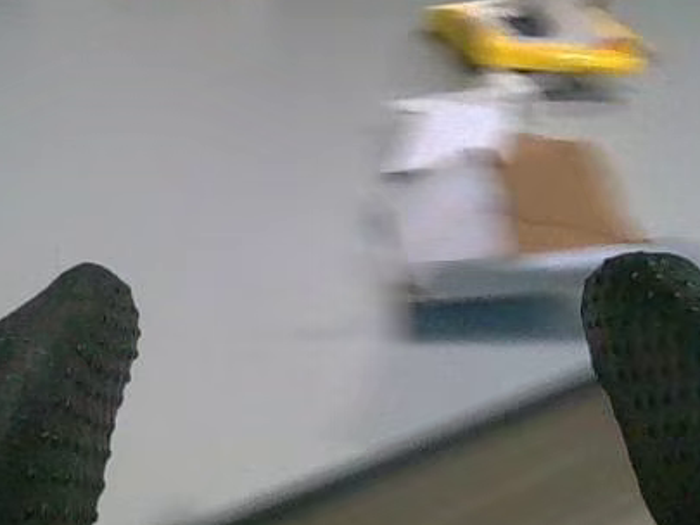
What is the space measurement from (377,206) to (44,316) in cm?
26.7

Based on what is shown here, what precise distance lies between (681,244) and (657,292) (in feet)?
0.852

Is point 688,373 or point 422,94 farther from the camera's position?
point 422,94

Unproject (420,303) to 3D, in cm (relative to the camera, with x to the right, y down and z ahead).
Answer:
(2.7, 1.6, 27.8)

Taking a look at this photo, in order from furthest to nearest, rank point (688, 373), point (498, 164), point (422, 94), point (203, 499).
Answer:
point (422, 94) → point (498, 164) → point (203, 499) → point (688, 373)

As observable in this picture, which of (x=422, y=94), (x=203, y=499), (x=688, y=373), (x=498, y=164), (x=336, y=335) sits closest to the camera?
(x=688, y=373)

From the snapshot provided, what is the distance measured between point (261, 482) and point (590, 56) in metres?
0.359

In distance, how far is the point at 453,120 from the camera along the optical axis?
396 mm

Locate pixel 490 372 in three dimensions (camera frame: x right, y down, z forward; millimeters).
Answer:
(48, 38, 249)

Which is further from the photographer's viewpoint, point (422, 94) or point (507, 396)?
point (422, 94)

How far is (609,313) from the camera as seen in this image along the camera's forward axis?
9.6 centimetres

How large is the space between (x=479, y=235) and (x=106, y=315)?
8.64 inches

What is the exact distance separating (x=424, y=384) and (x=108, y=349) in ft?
0.541

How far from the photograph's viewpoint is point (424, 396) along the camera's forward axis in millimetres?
238

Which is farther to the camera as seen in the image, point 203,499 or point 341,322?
point 341,322

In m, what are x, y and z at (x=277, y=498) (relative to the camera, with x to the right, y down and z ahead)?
(-0.021, 0.067, 0.202)

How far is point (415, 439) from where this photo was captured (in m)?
0.223

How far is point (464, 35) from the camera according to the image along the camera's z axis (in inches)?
20.96

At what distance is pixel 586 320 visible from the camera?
105mm

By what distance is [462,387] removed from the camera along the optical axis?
0.242m

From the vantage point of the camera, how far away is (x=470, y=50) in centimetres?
52.5

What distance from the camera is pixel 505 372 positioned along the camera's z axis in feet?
0.817
